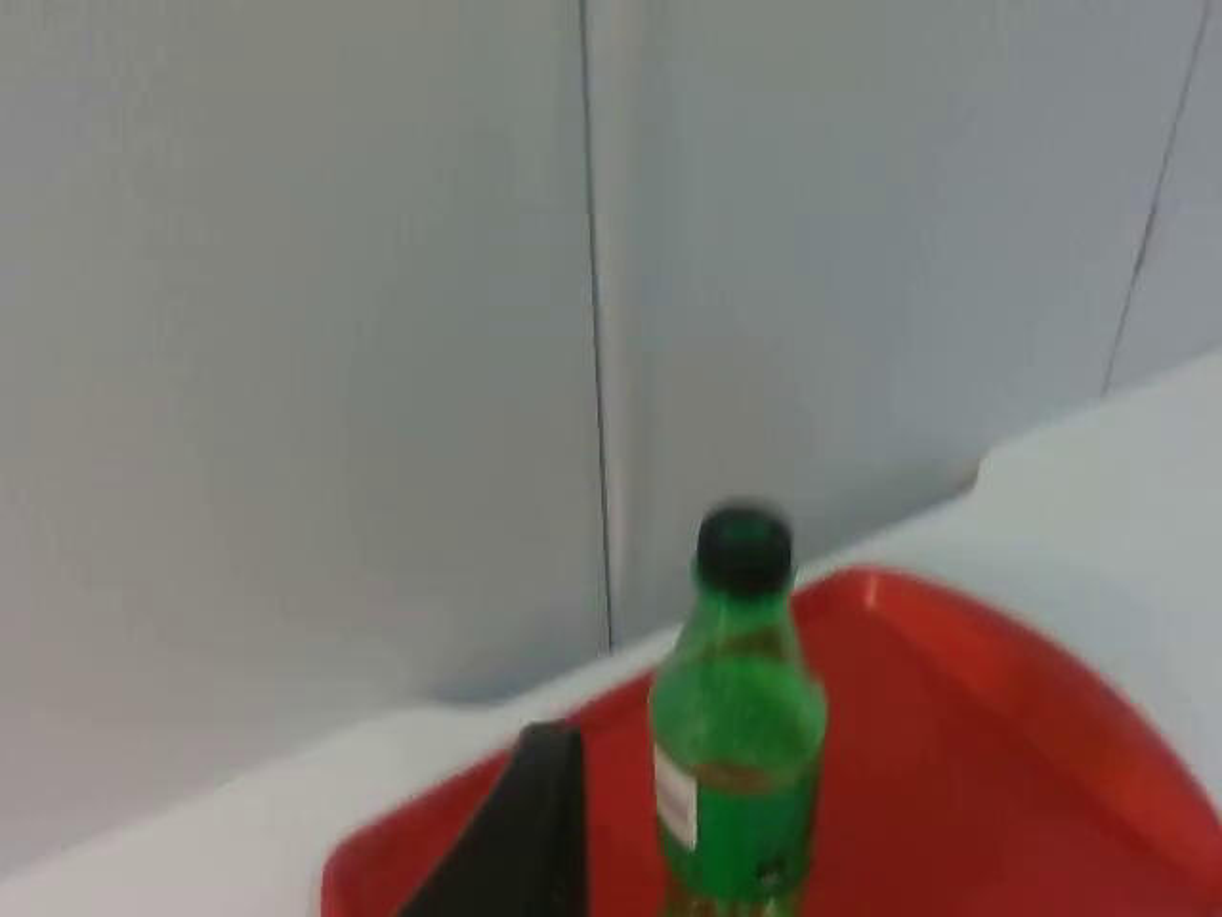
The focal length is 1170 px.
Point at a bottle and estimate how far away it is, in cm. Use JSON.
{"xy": [736, 698], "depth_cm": 36.5}
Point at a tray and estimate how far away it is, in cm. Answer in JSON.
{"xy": [999, 788], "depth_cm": 56.5}
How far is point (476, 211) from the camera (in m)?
0.472
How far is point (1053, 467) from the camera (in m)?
0.756
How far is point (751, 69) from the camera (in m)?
0.506
